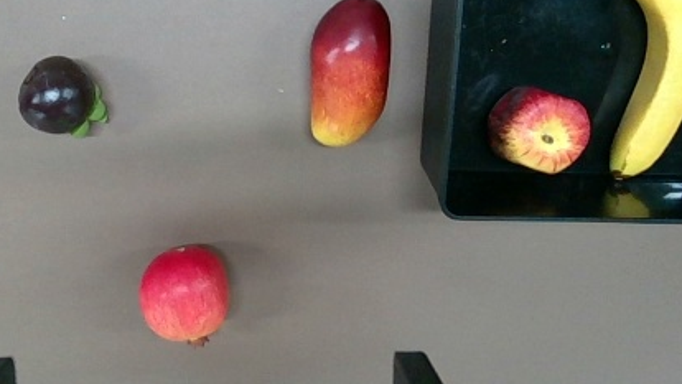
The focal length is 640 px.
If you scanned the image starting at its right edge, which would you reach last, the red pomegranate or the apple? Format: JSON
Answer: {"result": "the red pomegranate"}
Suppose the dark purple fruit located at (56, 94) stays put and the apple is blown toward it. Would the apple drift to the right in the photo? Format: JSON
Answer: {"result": "no"}
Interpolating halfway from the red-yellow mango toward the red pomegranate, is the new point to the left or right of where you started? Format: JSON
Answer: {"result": "left"}
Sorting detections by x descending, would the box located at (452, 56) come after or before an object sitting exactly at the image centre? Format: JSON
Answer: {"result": "before"}
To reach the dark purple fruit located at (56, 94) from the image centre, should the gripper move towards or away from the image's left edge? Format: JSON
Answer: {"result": "towards"}
